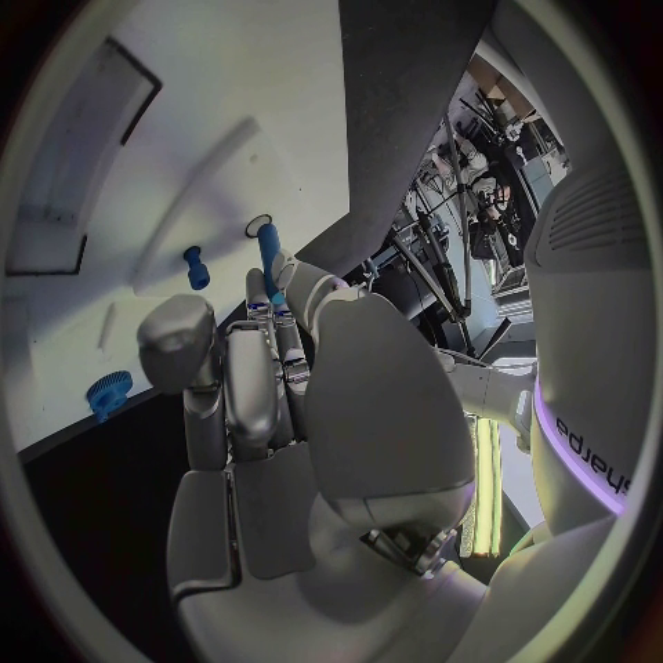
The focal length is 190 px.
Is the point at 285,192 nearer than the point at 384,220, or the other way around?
the point at 285,192

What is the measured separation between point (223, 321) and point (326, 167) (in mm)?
230

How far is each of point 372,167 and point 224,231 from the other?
6.13 inches

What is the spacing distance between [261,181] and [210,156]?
4.1 cm

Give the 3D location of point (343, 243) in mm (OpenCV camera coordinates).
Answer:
(32, -130, 332)

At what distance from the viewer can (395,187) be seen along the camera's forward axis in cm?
23.9

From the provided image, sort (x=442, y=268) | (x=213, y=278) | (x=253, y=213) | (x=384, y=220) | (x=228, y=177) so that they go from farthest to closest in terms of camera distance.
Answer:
(x=442, y=268)
(x=384, y=220)
(x=213, y=278)
(x=253, y=213)
(x=228, y=177)

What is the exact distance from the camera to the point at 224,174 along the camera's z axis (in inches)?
3.08

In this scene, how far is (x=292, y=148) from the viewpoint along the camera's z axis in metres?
0.094

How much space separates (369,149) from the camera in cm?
13.7

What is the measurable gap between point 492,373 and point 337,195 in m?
0.419

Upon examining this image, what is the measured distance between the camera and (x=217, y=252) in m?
0.123

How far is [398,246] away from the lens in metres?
0.568

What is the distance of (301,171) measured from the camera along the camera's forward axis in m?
0.118

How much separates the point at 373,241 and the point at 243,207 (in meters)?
0.414

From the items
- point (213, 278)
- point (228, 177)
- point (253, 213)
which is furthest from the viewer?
point (213, 278)

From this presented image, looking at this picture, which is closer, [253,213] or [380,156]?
[253,213]

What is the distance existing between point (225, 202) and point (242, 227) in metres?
0.028

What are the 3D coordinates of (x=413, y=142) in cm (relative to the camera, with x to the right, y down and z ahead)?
(9.8, -16.9, 15.4)

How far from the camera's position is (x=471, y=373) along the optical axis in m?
0.349

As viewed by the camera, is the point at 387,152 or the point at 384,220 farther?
the point at 384,220

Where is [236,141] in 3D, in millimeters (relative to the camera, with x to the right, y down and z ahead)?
(-44, -75, 68)

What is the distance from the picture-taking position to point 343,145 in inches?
4.60
